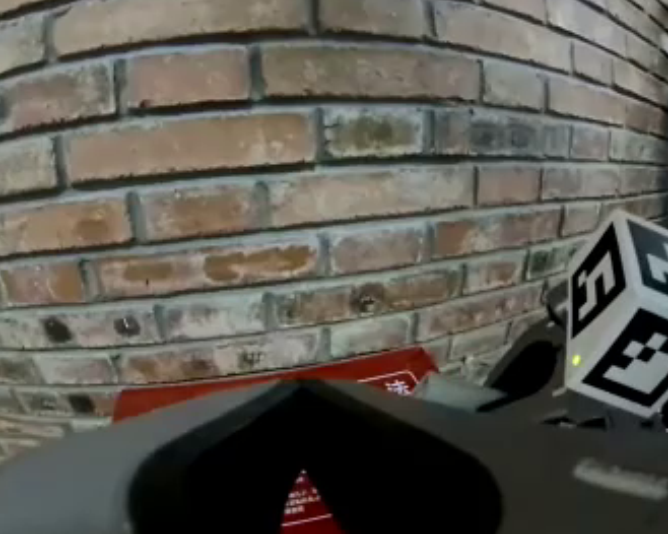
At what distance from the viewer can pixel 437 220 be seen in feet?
1.123

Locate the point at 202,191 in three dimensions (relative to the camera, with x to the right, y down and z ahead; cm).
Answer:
(-11.9, -6.7, 25.4)

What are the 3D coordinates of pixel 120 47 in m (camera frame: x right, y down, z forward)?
(-0.177, -0.185, 0.182)

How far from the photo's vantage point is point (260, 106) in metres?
0.241

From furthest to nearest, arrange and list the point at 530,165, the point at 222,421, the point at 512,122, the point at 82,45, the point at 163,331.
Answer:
the point at 530,165
the point at 512,122
the point at 163,331
the point at 82,45
the point at 222,421

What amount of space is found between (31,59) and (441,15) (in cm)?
40.3

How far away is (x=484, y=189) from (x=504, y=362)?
19.9 centimetres

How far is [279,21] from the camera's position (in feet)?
0.704

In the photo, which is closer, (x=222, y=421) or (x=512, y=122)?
(x=222, y=421)

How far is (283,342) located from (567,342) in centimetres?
27.1

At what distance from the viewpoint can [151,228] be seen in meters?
0.252

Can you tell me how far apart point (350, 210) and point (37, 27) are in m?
0.351

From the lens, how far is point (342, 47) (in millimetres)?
240

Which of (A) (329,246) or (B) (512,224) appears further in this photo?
(B) (512,224)

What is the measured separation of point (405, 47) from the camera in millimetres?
256

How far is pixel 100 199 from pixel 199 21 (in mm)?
185

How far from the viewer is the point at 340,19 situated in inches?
9.00

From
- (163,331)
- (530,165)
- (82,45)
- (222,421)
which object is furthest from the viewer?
(530,165)

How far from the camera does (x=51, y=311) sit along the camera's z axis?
0.820 ft

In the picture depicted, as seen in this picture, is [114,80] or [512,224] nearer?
[114,80]

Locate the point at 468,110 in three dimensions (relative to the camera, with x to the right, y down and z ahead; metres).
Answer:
(0.151, -0.167, 0.302)

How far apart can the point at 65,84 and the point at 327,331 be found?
370 mm

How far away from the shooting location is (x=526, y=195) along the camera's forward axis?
1.228ft
